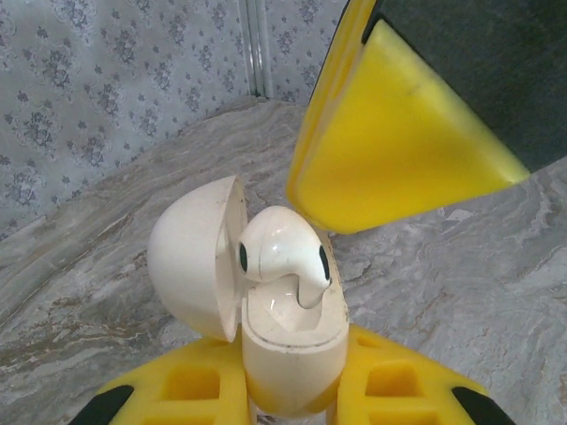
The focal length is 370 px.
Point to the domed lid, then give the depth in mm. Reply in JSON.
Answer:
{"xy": [192, 257], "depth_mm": 60}

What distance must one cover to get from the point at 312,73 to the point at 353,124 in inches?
31.41

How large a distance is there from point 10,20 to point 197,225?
1.805 ft

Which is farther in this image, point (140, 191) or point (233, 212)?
point (140, 191)

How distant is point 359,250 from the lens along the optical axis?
42.0cm

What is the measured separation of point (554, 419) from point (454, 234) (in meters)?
0.20

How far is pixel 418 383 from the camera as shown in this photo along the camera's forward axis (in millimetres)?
63

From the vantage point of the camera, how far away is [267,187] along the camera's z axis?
0.53 metres

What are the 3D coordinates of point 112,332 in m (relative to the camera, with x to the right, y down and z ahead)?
(-0.165, 0.117, 0.355)

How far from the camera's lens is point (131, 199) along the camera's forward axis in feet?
1.74

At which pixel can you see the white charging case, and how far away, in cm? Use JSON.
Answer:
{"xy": [290, 346], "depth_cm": 6.1}

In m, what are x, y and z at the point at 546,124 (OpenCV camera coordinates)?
(0.038, -0.013, 0.052)

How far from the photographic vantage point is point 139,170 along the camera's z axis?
592mm

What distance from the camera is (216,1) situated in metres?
0.71

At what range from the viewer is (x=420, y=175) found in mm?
62

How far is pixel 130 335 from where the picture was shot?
1.150ft

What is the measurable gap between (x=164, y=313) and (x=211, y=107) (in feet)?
1.73

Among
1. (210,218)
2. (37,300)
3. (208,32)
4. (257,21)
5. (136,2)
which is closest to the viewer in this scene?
(210,218)

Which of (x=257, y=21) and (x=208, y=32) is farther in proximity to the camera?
(x=257, y=21)
